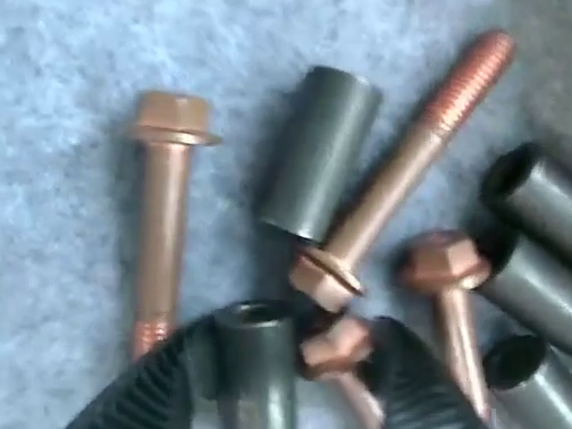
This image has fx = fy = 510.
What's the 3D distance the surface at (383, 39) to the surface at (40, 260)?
102 mm
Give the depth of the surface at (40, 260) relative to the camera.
131 mm
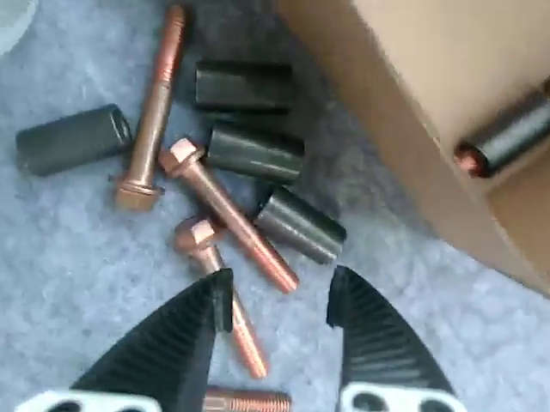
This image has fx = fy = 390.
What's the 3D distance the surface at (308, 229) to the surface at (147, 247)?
66 mm
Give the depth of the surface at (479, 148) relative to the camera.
149 mm
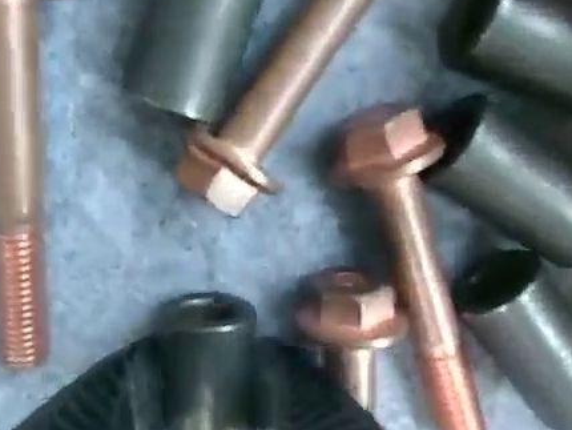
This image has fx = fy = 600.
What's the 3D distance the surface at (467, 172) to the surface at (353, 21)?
34 mm
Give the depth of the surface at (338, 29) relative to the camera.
109 mm
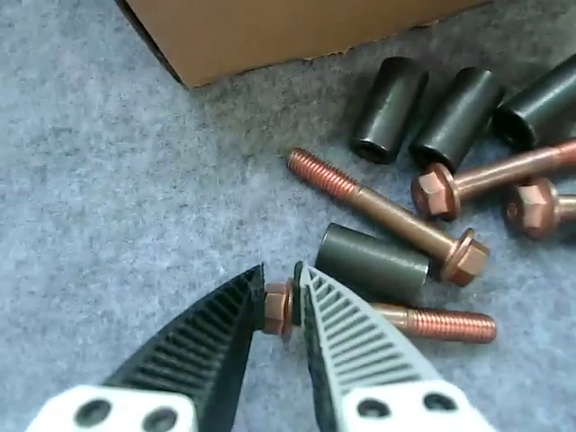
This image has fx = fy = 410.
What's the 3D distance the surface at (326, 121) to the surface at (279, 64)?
32 mm
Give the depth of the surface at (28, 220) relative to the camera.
179 mm
